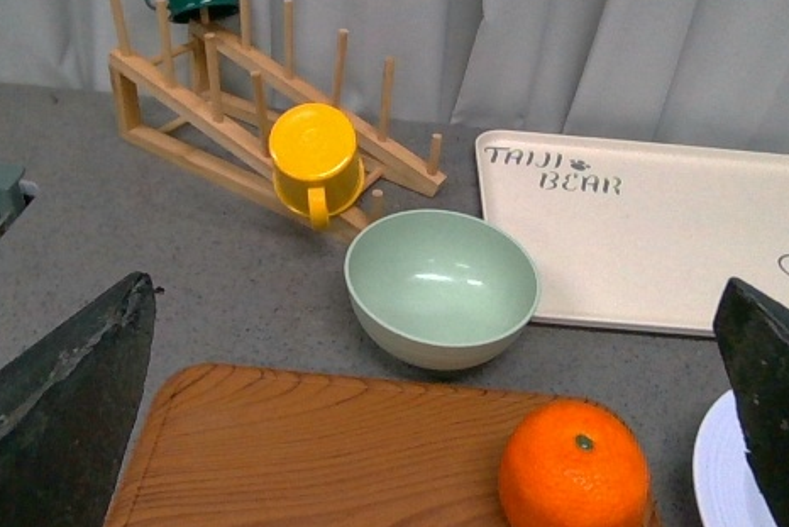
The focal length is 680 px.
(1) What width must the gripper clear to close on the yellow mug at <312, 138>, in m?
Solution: 0.065 meters
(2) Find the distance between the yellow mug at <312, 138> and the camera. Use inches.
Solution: 20.3 inches
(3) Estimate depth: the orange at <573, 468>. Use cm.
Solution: 33.1 centimeters
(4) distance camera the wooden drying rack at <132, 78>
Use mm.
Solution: 635 millimeters
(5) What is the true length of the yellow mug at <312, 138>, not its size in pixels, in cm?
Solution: 9.5 centimeters
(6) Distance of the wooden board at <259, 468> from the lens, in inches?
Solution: 15.3 inches
